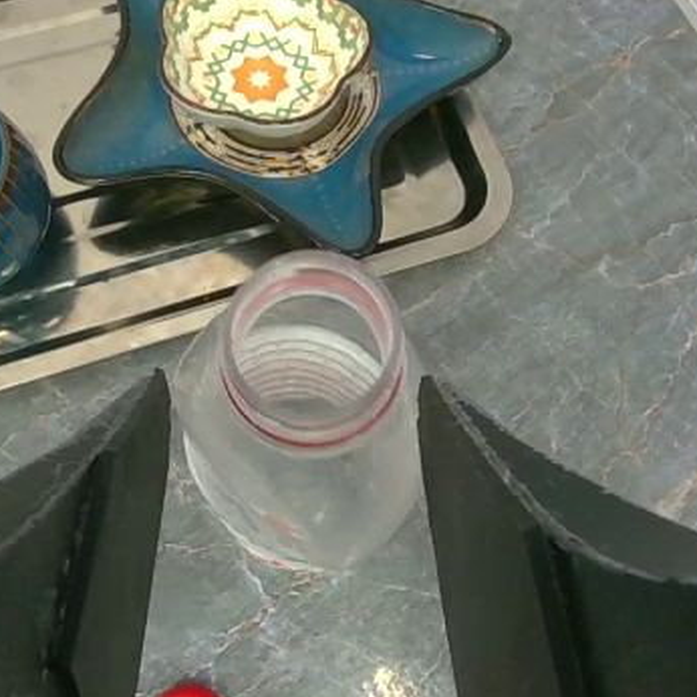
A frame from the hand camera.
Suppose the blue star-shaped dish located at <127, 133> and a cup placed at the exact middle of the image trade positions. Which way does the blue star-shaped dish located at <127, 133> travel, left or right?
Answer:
right
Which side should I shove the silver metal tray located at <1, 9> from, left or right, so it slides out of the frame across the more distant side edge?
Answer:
left
